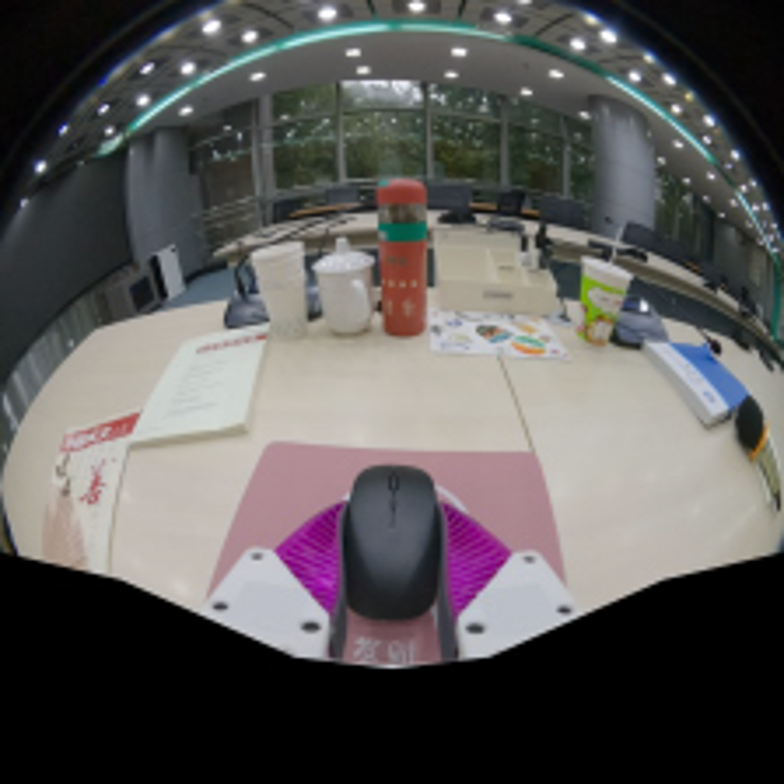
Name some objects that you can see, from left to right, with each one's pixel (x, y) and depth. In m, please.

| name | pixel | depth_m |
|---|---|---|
| white paper booklet | [204, 390] | 0.344 |
| white paper cup | [281, 260] | 0.378 |
| white paper cup | [285, 299] | 0.417 |
| pink mouse pad | [292, 484] | 0.247 |
| white lidded mug | [344, 274] | 0.383 |
| red thermos bottle | [404, 201] | 0.332 |
| sticker sheet | [519, 337] | 0.440 |
| white paper cup | [603, 285] | 0.346 |

